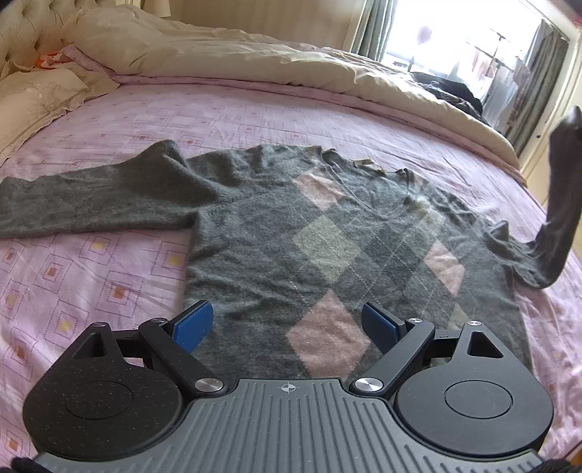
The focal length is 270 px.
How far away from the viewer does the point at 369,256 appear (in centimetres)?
25.7

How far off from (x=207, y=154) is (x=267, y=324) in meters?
0.231

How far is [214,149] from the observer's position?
35.0 cm

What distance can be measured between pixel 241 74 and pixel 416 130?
0.503 meters

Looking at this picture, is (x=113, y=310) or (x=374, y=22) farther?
(x=374, y=22)

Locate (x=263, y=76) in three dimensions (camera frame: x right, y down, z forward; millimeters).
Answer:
(-62, -416, 588)

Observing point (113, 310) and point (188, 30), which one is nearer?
point (113, 310)

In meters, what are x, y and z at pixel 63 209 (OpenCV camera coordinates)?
(-0.239, -0.035, 0.214)

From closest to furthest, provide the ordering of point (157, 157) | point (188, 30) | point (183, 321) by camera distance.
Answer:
point (183, 321) < point (157, 157) < point (188, 30)

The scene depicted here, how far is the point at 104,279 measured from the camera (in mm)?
185

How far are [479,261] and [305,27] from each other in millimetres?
2059

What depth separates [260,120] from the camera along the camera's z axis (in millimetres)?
458

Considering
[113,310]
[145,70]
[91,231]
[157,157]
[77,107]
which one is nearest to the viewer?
[113,310]

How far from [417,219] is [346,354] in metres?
0.219

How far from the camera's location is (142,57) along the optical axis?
51.0 cm

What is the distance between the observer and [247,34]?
848mm

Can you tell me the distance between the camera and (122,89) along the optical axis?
1.692 ft

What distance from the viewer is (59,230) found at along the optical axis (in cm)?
19.8

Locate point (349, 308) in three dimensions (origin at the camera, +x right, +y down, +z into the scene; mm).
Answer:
(50, 53, 212)

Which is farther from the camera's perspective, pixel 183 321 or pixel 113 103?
pixel 113 103

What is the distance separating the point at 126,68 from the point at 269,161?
1.867ft

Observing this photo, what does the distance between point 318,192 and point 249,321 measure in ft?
0.594

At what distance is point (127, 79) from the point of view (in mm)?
531
